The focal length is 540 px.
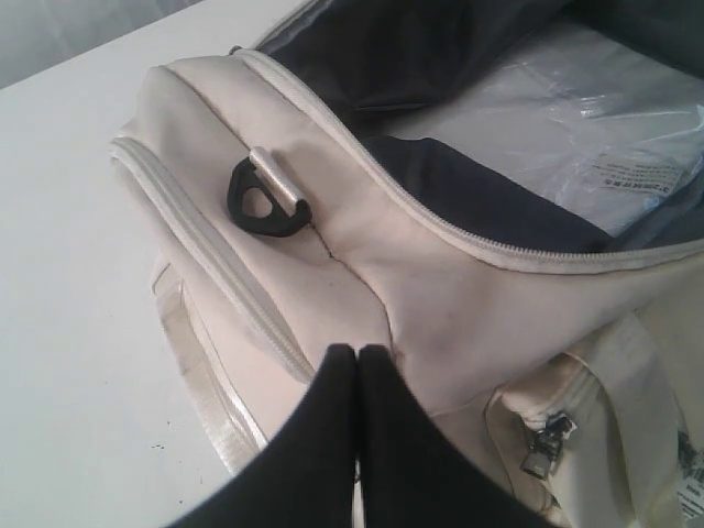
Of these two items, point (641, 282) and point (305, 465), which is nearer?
point (305, 465)

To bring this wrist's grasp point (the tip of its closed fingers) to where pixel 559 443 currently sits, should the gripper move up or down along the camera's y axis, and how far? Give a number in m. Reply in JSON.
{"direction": "down", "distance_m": 0.037}

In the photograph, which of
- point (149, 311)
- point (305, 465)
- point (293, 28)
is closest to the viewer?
point (305, 465)

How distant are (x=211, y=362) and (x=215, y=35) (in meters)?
0.393

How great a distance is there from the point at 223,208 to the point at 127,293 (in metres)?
0.258

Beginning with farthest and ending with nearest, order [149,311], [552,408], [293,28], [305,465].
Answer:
[149,311]
[293,28]
[552,408]
[305,465]

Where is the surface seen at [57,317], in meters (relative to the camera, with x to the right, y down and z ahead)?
(-0.232, 0.061, 0.434)

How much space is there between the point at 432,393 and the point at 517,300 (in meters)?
0.045

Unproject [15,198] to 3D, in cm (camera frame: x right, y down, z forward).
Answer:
(-31.2, -3.9, 51.1)

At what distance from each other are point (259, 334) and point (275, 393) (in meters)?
0.144

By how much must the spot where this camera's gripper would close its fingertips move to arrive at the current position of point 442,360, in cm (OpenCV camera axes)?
(2.9, 0.8, 5.8)

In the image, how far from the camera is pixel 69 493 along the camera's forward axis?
0.359 m

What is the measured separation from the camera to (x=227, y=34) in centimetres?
59.7

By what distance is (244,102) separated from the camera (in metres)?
0.246

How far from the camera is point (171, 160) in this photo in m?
0.233

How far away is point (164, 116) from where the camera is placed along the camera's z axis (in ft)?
0.819

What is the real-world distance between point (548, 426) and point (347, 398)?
0.119 m

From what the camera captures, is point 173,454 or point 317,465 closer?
point 317,465

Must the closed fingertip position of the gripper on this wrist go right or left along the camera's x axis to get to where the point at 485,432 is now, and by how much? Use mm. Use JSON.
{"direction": "right", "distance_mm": 48}

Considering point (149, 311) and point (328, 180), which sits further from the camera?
point (149, 311)

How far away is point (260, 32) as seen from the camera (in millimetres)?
589

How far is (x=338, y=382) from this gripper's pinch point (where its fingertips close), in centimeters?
2.4

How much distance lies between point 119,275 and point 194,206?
26.7 cm

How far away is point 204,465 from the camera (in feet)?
1.173

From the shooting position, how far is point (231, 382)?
343mm

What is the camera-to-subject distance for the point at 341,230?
0.216 metres

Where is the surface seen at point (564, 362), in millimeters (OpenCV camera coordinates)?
(76, 43, 193)
